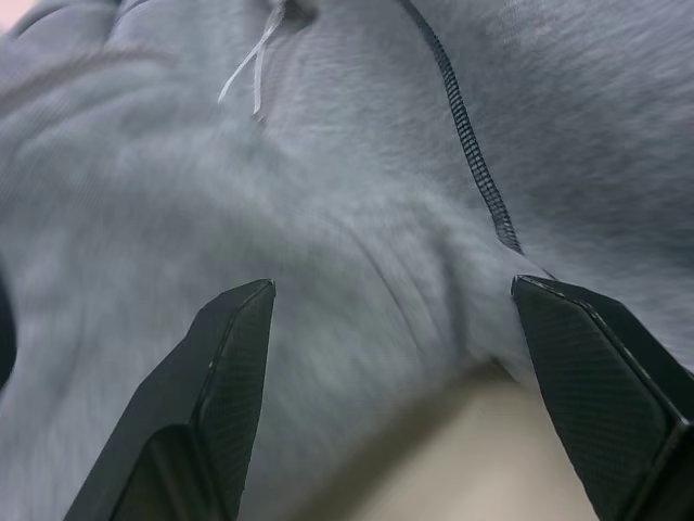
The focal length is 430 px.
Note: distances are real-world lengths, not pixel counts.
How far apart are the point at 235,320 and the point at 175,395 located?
0.059 feet

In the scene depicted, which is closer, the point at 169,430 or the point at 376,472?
the point at 169,430

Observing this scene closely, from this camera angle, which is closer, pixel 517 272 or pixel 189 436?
pixel 189 436

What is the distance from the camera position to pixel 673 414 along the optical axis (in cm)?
5.7

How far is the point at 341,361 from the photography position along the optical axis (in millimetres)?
114

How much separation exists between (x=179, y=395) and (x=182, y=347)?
11mm

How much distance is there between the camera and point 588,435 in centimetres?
7.3

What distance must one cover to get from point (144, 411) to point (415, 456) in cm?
8.4

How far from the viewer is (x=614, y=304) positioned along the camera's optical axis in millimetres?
76

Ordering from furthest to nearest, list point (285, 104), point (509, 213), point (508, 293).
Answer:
point (285, 104)
point (509, 213)
point (508, 293)

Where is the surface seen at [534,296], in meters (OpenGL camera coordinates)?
(0.042, -0.008, -0.096)

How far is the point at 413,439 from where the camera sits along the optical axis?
0.395 feet

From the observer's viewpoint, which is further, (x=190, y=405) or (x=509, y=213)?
(x=509, y=213)

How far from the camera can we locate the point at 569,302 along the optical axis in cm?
8.0

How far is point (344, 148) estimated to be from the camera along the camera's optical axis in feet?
0.529

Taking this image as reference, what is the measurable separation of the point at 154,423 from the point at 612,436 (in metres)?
0.070

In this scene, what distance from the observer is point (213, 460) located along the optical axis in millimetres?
62

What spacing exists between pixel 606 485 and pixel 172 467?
6.7 centimetres

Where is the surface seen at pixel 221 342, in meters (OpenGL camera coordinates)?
(-0.021, -0.013, -0.071)

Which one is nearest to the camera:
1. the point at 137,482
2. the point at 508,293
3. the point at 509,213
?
the point at 137,482

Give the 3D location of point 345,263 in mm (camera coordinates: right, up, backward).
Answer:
(0, 0, -120)

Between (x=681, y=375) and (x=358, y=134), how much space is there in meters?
0.131

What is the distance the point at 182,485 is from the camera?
0.197ft
